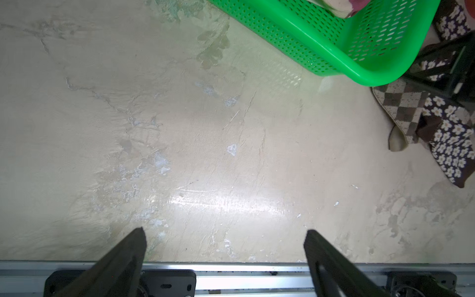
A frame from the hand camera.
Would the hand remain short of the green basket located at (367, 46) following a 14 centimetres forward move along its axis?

yes

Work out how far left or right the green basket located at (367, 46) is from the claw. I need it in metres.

I'd say 0.208 metres to the right.

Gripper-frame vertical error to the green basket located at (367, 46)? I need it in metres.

The gripper should go 0.098 metres up.

